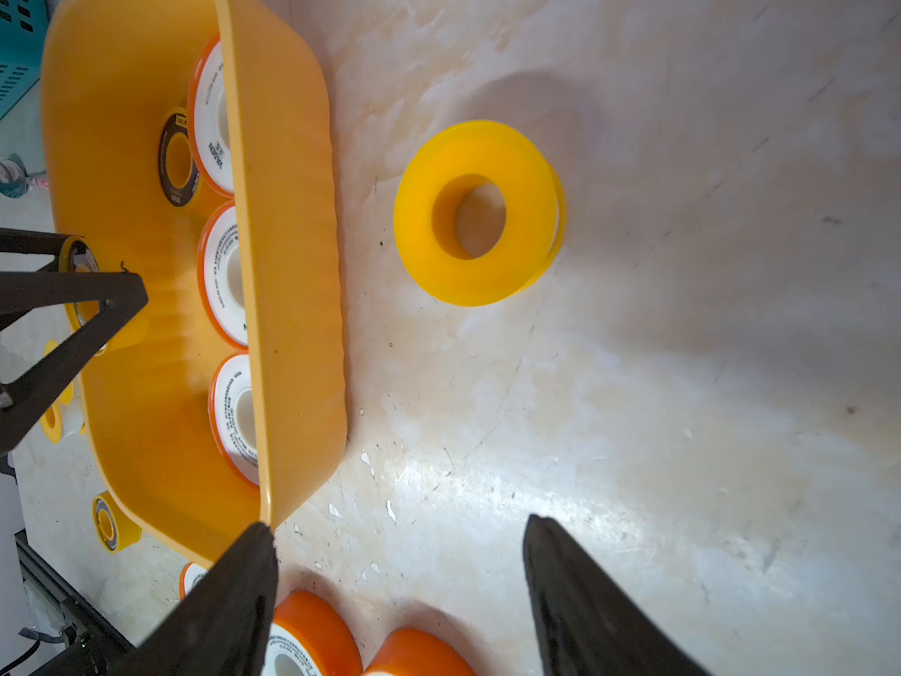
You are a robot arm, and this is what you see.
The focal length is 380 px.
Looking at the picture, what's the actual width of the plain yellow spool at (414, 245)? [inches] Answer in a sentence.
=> The width across the plain yellow spool at (414, 245) works out to 2.3 inches.
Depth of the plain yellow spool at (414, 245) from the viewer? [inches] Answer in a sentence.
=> By my estimate, the plain yellow spool at (414, 245) is 5.6 inches from the camera.
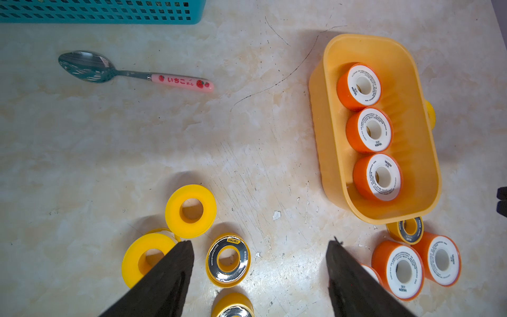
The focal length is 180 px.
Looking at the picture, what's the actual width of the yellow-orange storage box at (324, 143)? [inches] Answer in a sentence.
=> The width across the yellow-orange storage box at (324, 143) works out to 6.5 inches.
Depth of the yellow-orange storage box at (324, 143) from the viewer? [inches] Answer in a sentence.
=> By my estimate, the yellow-orange storage box at (324, 143) is 9.9 inches from the camera.
